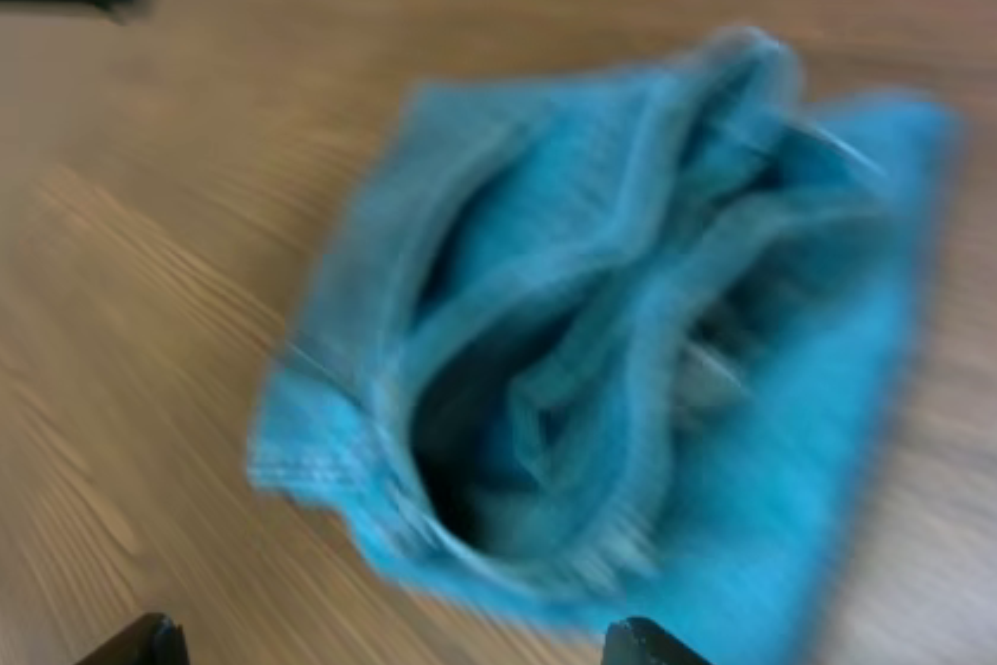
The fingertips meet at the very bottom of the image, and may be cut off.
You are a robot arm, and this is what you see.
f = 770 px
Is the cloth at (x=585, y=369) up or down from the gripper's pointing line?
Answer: down
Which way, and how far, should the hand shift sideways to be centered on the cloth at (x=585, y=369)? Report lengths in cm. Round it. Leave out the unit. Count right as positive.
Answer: 6
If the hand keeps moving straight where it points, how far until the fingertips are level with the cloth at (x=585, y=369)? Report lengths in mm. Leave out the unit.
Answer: 160
